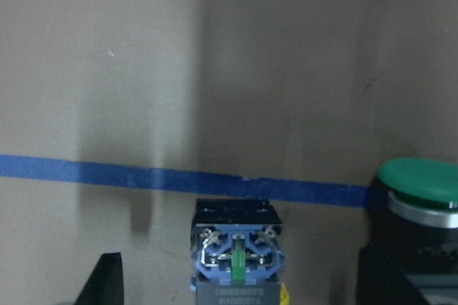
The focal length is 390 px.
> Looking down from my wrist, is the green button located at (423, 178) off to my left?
no
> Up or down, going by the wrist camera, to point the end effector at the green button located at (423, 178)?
up
